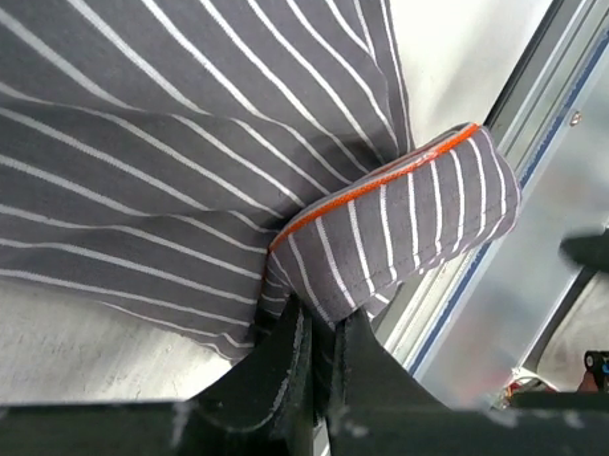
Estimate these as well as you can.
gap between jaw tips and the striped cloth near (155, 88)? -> 0.078 metres.
